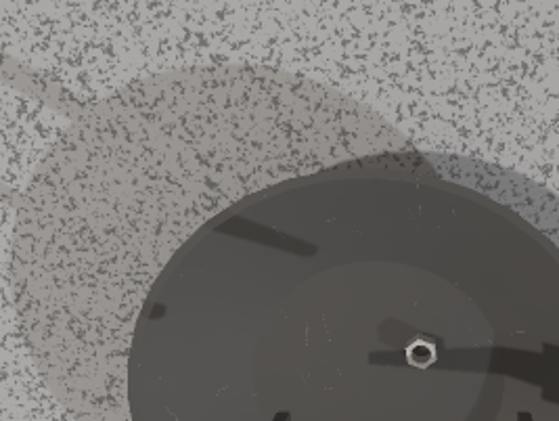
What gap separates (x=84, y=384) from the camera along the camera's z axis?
9.82 inches

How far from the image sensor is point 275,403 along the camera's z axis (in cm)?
23.0

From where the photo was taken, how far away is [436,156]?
0.199 meters

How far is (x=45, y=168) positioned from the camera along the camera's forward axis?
0.231 m
